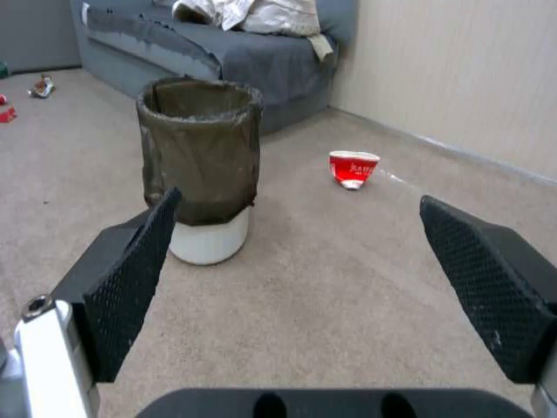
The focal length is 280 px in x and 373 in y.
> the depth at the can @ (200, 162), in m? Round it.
0.52 m
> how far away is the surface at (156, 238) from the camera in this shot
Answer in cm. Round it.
10 cm
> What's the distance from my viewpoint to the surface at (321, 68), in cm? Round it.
132 cm
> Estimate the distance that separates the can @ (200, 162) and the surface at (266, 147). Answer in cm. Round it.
64 cm
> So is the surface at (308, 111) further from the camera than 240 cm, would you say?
no
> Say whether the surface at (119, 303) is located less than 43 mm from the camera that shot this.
no
